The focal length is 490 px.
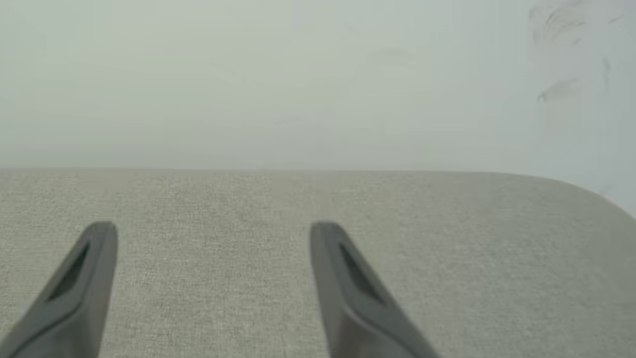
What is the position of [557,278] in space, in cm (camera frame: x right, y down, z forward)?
(16.2, 7.0, 37.6)

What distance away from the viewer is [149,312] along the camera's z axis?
285 mm

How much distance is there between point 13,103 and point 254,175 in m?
0.356

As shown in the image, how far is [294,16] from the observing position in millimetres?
582

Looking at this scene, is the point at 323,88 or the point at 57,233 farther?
the point at 323,88

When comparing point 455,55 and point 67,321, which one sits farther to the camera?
point 455,55

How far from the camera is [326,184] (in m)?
0.467

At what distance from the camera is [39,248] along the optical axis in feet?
1.070

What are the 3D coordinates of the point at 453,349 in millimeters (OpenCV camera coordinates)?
(77, 99, 301)

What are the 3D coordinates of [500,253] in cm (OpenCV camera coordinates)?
(13.0, 5.5, 39.2)

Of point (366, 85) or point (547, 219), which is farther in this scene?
point (366, 85)

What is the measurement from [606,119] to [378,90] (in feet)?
0.964

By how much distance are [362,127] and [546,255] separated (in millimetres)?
309

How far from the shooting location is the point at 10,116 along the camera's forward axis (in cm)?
57.9

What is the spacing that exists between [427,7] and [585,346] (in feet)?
1.336

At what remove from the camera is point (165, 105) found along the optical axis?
60.5 centimetres

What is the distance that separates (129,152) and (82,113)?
0.259ft

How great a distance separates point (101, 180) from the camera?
0.435m

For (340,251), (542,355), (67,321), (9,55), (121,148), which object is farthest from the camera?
(121,148)

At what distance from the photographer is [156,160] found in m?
0.640

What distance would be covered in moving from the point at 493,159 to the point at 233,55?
0.367 meters

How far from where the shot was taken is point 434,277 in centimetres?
35.5

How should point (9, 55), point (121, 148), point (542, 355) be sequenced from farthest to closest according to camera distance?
point (121, 148)
point (9, 55)
point (542, 355)
